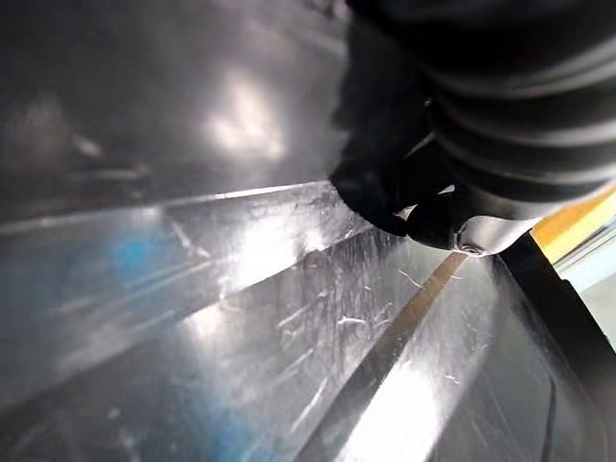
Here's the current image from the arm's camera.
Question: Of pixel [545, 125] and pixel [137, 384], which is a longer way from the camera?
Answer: pixel [137, 384]

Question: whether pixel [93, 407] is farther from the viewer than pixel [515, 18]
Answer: yep

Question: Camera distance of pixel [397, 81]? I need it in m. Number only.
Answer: 0.097

